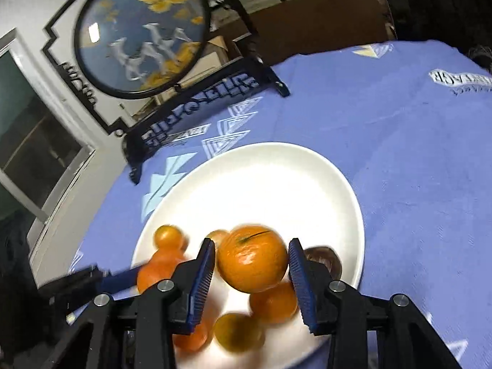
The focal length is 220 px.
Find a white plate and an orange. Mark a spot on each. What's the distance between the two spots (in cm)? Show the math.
White plate: at (283, 187), depth ≈ 24.0 cm
Orange: at (253, 255), depth ≈ 11.0 cm
Gap across the image ≈ 4.9 cm
Depth gap = 24.0 − 11.0 = 13.0 cm
Distance = √(gap across the image² + depth gap²) = √(4.9² + 13.0²) = 13.9 cm
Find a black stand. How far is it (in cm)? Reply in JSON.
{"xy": [243, 77], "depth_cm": 44.0}
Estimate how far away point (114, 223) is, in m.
0.393
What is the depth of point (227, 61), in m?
1.060
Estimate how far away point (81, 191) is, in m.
1.045
